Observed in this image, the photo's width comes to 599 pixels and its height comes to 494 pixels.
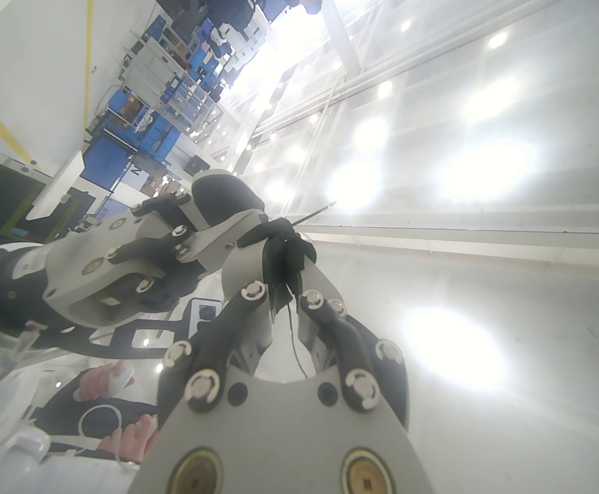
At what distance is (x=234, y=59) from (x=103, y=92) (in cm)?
247.8

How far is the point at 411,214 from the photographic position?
21.821 feet

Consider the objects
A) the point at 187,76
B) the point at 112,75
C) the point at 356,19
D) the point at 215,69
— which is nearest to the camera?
the point at 112,75

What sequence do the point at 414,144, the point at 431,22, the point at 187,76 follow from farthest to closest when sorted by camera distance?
the point at 431,22 → the point at 414,144 → the point at 187,76

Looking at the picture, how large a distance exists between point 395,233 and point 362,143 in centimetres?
452.1

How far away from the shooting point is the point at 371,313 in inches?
260.89

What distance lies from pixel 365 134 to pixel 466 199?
181.95 inches

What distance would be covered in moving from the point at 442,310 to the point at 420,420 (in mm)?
2864

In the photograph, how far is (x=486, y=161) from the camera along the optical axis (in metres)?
6.099

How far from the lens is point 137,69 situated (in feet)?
13.121

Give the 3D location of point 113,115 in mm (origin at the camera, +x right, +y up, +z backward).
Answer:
(-3954, 2939, -4706)

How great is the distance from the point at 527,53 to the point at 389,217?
6553 mm

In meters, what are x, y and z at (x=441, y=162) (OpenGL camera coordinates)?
(4.940, 2.694, -6.734)

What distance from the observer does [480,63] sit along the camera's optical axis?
7177 mm

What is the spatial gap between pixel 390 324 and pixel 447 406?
2136mm

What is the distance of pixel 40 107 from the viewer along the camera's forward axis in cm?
243.9

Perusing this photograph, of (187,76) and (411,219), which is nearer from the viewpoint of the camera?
(187,76)

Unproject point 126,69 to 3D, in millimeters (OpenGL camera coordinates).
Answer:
(-3088, 3365, -3983)

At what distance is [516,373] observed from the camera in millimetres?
4872

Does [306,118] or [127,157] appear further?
[306,118]

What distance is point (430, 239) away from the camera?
554.0cm

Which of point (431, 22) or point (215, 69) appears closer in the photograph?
point (215, 69)

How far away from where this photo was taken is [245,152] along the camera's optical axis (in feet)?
34.536
